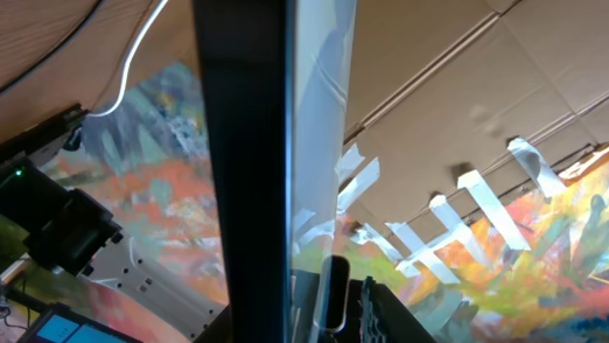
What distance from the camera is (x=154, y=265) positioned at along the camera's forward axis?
0.472m

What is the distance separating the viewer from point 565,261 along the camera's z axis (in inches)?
41.41

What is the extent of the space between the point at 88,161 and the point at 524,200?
1.261 meters

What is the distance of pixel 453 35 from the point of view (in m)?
0.812

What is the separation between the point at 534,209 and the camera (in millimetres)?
988

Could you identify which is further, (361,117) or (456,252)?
(456,252)

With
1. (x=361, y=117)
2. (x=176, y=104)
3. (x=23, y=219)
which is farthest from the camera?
(x=176, y=104)

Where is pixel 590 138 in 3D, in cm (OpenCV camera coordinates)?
(68.0, -7.9, 86.3)

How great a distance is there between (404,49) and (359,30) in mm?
110

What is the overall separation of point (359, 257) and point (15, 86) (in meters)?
1.003

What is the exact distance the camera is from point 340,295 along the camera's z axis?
0.733 ft

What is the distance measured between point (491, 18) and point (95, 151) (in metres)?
1.119

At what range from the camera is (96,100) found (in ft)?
2.045

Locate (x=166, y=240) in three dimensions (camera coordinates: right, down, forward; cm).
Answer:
(-46.1, 23.2, 129.1)

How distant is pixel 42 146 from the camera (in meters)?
0.499

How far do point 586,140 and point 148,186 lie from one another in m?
1.202

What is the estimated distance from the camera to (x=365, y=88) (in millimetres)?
913

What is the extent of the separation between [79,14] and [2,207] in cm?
23.4

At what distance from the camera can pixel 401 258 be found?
116.6 cm

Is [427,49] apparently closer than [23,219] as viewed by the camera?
No

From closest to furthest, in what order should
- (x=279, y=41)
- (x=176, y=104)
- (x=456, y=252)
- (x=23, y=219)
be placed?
(x=279, y=41), (x=23, y=219), (x=176, y=104), (x=456, y=252)

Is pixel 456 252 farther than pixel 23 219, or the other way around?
pixel 456 252

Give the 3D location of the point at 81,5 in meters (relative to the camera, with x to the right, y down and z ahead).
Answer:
(-0.214, -0.159, 0.367)
